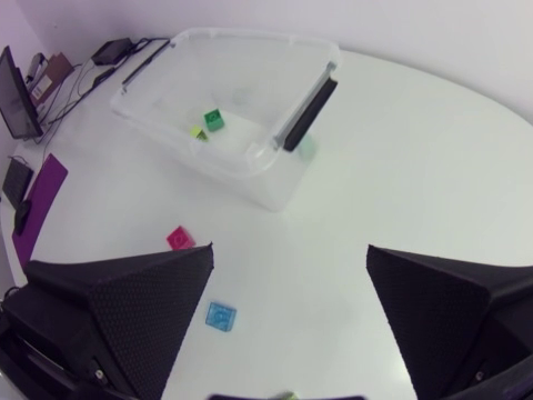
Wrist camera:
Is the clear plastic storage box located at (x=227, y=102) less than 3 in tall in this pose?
no
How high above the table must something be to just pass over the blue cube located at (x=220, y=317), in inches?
about 0.9 in
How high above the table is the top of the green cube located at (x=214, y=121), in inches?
about 0.9 in
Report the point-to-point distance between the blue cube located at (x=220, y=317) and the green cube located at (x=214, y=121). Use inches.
about 12.9 in
